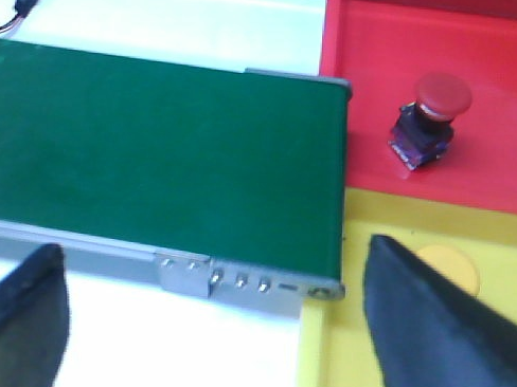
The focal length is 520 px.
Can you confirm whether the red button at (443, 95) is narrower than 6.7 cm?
yes
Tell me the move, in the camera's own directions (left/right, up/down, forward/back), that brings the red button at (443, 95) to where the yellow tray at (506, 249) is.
right 5.2 cm, down 10.9 cm, forward 1.6 cm
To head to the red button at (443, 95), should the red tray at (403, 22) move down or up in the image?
down
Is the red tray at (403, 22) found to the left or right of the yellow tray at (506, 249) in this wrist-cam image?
left
